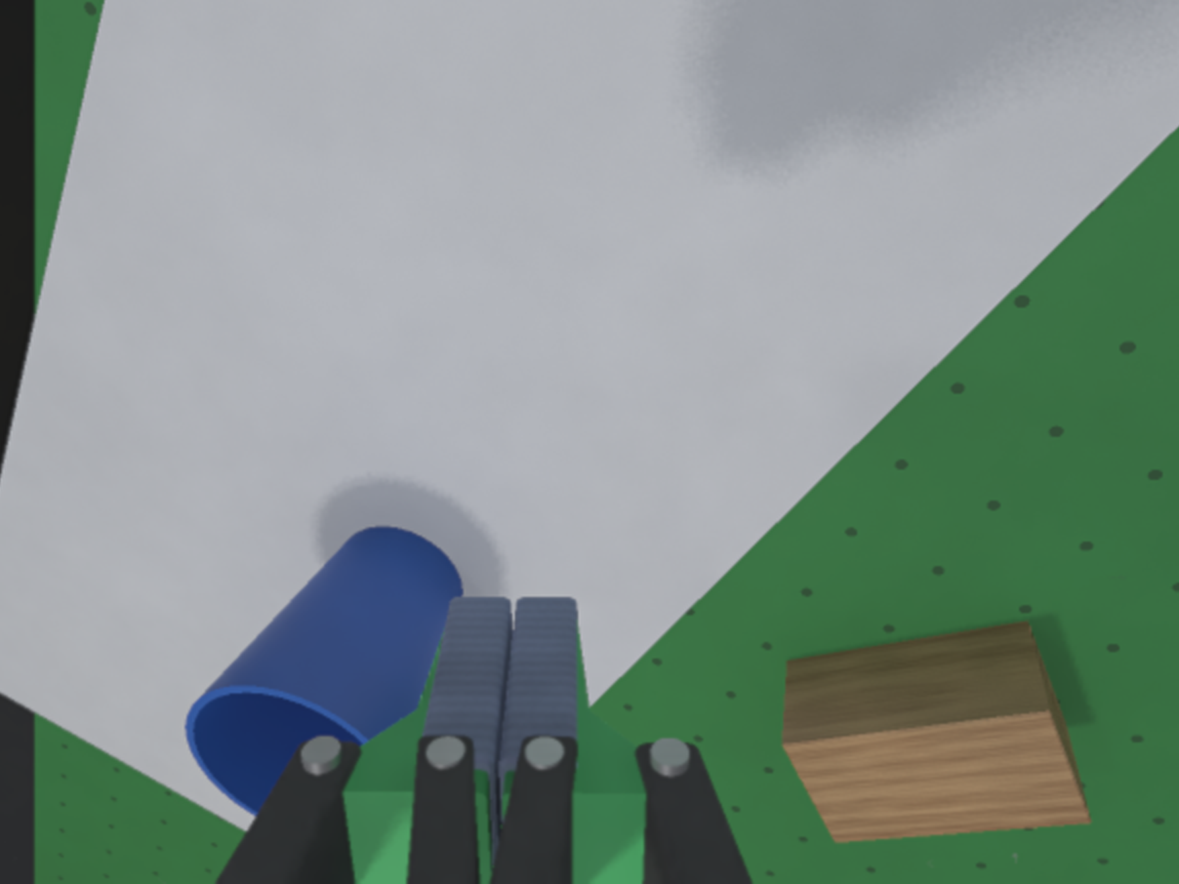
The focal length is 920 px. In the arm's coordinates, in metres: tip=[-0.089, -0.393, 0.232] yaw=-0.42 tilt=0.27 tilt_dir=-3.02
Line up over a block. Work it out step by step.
Block: at (931, 737)
Going straight down, the gripper lands at: (668, 251)
Error right in the picture: about 0.099 m
Error up in the picture: about -0.144 m
Picture right, in the arm's axes = (cos(yaw), sin(yaw)) = (cos(-0.42), sin(-0.42)) = (0.913, -0.408)
Picture up, in the arm's axes = (-sin(yaw), cos(yaw)) = (0.408, 0.913)
Move = error right * picture right + error up * picture up = 0.099 * (0.913, -0.408) + (-0.144) * (0.408, 0.913) = (0.032, -0.172) m
Goal = tip + move = (-0.089, -0.393) + (0.032, -0.172) = (-0.057, -0.565) m
Length of the move = sqrt(0.032^2 + (-0.172)^2) = 0.175 m
Lined up before moving (within 0.02 m)? 0.175 >= 0.02, so no
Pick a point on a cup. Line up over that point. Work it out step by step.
Cup: at (327, 663)
Going straight down, the gripper lands at: (668, 251)
Error right in the picture: about -0.094 m
Error up in the picture: about -0.119 m
Picture right, in the arm's axes = (cos(yaw), sin(yaw)) = (cos(-0.42), sin(-0.42)) = (0.913, -0.408)
Picture up, in the arm's axes = (-sin(yaw), cos(yaw)) = (0.408, 0.913)
Move = error right * picture right + error up * picture up = -0.094 * (0.913, -0.408) + (-0.119) * (0.408, 0.913) = (-0.134, -0.070) m
Goal = tip + move = (-0.089, -0.393) + (-0.134, -0.070) = (-0.223, -0.463) m
Length of the move = sqrt((-0.134)^2 + (-0.070)^2) = 0.151 m
Lined up before moving (within 0.02 m)? 0.151 >= 0.02, so no
